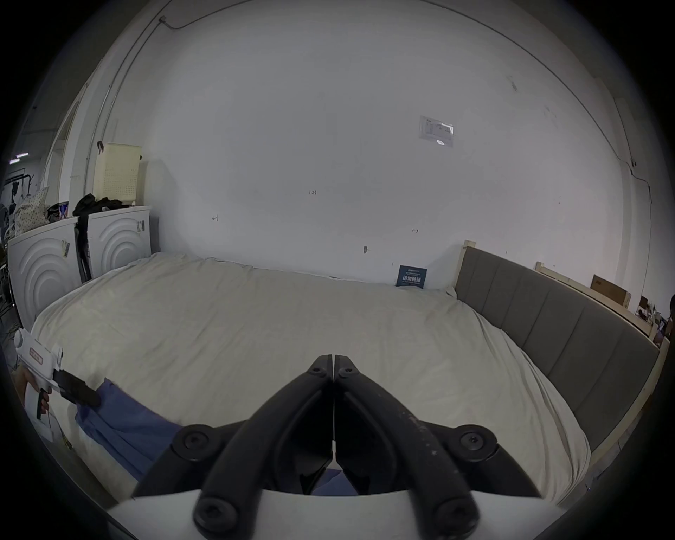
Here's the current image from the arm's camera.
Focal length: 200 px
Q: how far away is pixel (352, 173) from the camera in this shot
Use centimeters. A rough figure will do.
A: Roughly 102 centimeters from the viewpoint.
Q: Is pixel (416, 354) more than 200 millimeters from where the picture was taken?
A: Yes.
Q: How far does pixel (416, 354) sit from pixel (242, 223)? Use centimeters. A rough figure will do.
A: 115 centimeters
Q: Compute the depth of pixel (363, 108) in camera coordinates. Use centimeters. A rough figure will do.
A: The depth is 90 centimeters.
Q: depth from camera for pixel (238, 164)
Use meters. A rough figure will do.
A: Estimated at 1.03 meters.
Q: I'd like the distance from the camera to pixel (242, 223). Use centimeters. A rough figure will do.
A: Approximately 113 centimeters.
